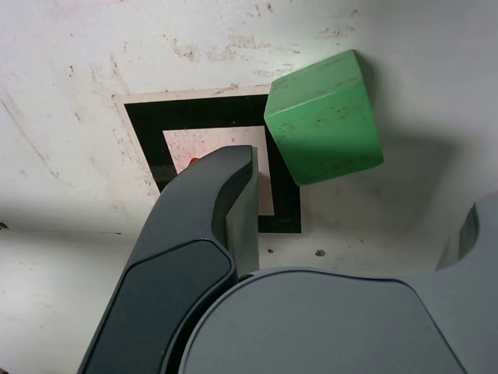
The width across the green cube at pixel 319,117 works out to 3.9 centimeters.
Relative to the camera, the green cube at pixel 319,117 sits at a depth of 12.0 centimeters.
